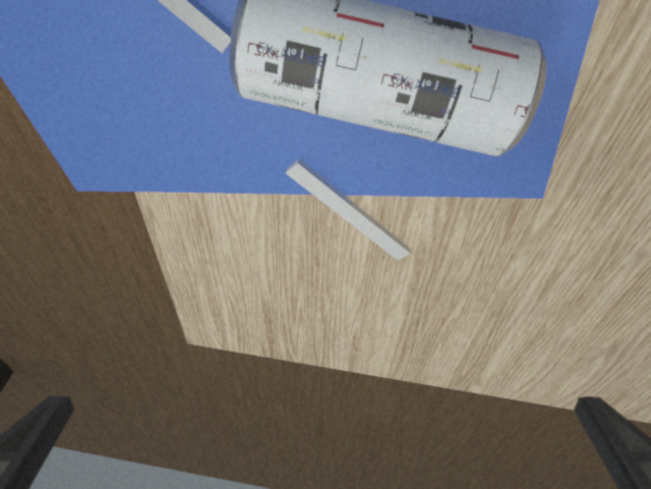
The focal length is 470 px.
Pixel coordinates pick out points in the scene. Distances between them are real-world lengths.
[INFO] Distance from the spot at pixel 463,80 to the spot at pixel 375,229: 14.9 centimetres
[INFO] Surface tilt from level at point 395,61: 36 degrees
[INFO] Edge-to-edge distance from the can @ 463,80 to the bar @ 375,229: 6.1 centimetres
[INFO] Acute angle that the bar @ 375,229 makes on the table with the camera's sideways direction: 42 degrees
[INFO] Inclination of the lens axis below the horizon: 41 degrees
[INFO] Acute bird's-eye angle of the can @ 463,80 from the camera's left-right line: 9 degrees
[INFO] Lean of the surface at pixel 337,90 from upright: 89 degrees
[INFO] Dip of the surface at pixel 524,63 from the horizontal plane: 62 degrees
